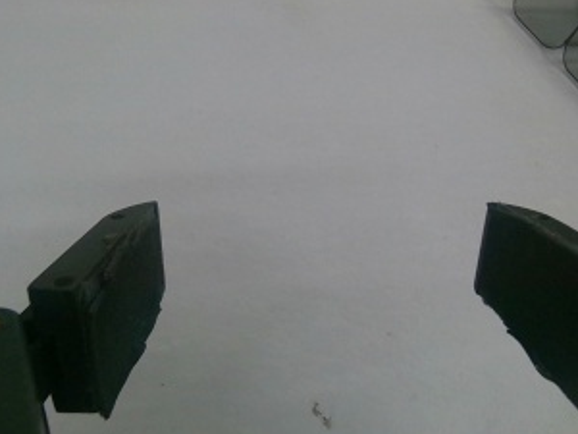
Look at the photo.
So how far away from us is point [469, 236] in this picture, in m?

0.180

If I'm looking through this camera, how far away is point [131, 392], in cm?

12.3

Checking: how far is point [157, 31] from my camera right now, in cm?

22.2

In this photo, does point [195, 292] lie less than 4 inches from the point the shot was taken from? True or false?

false

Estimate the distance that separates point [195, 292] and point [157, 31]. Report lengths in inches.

6.0

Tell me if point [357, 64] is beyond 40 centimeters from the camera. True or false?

false

